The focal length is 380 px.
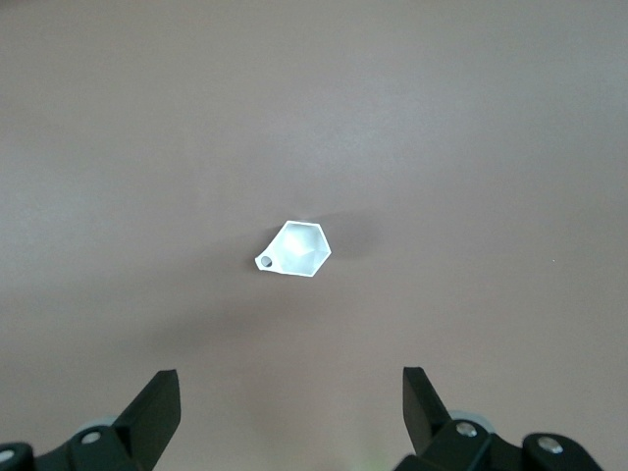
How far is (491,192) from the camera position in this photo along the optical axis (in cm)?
62.2

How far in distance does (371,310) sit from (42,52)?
2.173 ft

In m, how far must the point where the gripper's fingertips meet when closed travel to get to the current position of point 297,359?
0.528

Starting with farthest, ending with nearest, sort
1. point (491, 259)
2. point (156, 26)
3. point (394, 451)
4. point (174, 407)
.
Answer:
point (394, 451)
point (491, 259)
point (156, 26)
point (174, 407)

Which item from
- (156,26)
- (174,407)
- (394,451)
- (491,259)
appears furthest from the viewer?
(394,451)

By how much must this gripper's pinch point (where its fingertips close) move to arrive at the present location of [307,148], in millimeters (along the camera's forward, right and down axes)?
(444, -3, -201)

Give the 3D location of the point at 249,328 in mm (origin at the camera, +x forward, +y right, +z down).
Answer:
(658, -116, 158)

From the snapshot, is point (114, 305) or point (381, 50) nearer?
point (381, 50)

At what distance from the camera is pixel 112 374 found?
667 millimetres

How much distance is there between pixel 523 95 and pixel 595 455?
26.42 inches

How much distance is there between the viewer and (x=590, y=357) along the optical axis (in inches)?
26.48

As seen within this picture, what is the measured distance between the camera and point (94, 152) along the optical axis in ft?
1.980

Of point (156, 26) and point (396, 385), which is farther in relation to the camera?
point (396, 385)

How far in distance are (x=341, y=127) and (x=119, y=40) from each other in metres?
0.366

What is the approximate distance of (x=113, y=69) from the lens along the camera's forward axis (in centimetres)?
58.3

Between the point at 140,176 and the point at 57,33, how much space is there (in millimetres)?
242

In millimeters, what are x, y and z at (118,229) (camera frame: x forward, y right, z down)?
(625, -328, -13)

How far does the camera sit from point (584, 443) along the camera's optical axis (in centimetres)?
70.1

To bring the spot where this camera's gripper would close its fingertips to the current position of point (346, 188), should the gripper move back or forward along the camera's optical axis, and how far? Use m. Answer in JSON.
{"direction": "forward", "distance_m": 0.455}

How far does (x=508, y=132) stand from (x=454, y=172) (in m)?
0.105

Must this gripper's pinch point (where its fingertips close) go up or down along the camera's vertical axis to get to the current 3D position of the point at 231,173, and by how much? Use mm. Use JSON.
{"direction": "up", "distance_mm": 163}

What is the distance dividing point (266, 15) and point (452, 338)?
2.001 ft

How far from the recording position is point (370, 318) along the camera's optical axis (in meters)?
0.656

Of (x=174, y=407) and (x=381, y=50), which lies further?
(x=381, y=50)

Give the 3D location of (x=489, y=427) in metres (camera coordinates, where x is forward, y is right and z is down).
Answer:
(0.692, 0.318, 0.350)

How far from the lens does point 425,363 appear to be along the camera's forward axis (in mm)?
670

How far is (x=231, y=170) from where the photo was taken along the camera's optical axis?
0.612 m
